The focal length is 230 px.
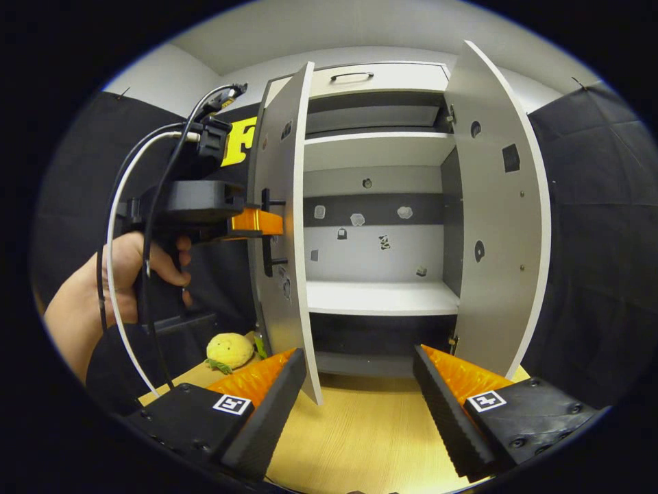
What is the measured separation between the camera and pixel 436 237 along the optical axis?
0.652m

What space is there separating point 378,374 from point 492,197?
0.530 metres

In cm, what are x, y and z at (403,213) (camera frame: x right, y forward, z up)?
(23.9, 67.5, 12.7)

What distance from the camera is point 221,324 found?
988 mm

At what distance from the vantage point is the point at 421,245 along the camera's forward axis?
0.670 m

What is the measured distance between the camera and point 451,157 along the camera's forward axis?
48.7 cm

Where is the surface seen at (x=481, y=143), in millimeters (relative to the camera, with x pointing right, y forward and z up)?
(239, 255, 196)

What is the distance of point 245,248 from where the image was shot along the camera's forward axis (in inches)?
35.66

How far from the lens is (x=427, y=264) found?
0.671m

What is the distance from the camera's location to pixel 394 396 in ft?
1.537

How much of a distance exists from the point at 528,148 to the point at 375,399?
2.309ft

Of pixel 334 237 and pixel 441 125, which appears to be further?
pixel 334 237

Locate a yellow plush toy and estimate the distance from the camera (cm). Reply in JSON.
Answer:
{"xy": [229, 350], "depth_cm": 64.6}

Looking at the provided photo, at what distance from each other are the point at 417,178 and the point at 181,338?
1383mm

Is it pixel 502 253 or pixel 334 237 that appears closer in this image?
pixel 502 253

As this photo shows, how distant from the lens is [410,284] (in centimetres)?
63.7

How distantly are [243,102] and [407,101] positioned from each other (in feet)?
3.136

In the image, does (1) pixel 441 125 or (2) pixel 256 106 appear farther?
(2) pixel 256 106
